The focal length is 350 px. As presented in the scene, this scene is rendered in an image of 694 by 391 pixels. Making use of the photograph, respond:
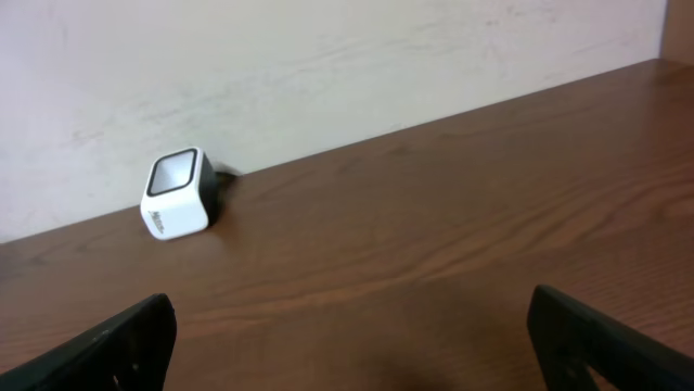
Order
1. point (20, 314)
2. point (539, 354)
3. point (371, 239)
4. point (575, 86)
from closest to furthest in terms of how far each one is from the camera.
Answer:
point (539, 354), point (371, 239), point (20, 314), point (575, 86)

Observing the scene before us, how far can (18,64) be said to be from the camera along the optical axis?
20.27 inches

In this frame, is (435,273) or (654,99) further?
(654,99)

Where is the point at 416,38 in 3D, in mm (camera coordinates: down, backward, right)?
(-233, -527, 110)

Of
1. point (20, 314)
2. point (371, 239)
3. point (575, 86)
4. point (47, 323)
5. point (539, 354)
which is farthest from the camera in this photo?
point (575, 86)

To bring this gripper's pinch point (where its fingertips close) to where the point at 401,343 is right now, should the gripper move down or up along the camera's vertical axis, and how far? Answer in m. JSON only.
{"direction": "down", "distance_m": 0.077}

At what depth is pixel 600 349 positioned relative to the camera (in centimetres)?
6.8

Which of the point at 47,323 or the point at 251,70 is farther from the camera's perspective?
the point at 251,70

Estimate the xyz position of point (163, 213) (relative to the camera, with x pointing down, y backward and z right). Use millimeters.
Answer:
(26, -472, -243)

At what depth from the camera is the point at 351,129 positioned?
0.591 metres

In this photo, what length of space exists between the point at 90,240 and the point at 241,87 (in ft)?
1.137

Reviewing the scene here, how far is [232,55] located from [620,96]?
22.11 inches

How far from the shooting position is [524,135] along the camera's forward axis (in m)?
0.469

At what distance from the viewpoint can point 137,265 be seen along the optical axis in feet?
1.513

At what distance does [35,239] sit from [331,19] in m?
0.647

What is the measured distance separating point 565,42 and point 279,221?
514 millimetres

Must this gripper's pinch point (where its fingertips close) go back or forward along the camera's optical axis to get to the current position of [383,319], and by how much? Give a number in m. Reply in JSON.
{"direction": "forward", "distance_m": 0.192}

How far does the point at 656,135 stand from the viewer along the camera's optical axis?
39.3 cm

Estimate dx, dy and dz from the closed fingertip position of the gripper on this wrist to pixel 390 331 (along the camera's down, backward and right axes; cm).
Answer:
(7.3, -18.0, 3.7)

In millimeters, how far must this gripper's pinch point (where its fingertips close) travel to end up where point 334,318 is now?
218

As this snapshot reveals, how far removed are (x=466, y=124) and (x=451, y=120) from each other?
0.109ft

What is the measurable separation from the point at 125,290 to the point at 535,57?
26.28 inches

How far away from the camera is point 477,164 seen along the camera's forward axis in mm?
442

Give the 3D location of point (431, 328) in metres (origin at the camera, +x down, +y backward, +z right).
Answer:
(0.103, -0.268, 0.067)

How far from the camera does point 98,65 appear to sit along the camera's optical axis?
52.1 cm

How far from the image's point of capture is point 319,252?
0.381 m
